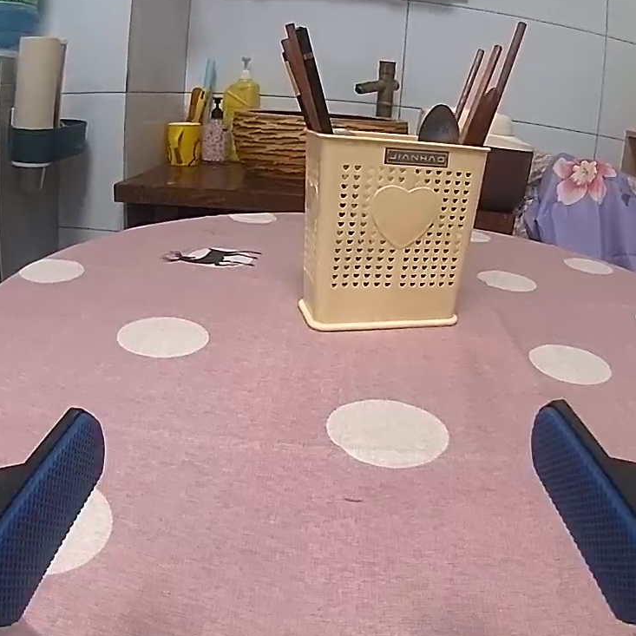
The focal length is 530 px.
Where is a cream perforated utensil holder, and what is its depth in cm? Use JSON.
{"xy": [387, 239], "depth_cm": 41.0}
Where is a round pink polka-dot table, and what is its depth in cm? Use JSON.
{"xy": [231, 543], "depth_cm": 20.3}
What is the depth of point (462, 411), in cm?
31.8
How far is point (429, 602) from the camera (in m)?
0.176
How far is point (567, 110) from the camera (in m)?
1.353
